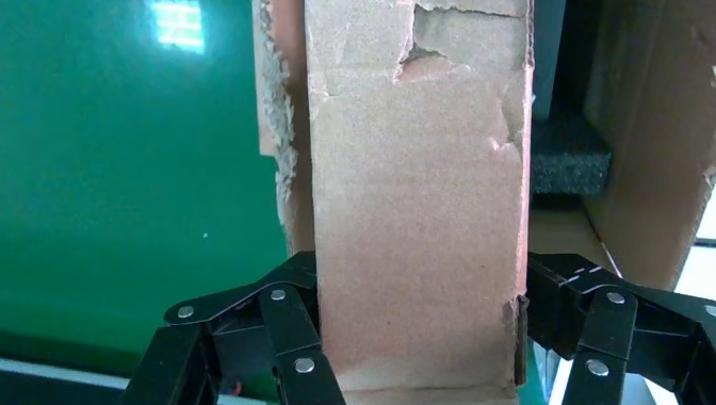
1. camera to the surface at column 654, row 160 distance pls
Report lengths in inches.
13.9 in
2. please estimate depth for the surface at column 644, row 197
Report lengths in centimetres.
36.4 cm
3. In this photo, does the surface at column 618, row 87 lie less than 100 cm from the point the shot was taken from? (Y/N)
Y
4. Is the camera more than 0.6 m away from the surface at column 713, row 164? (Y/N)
N
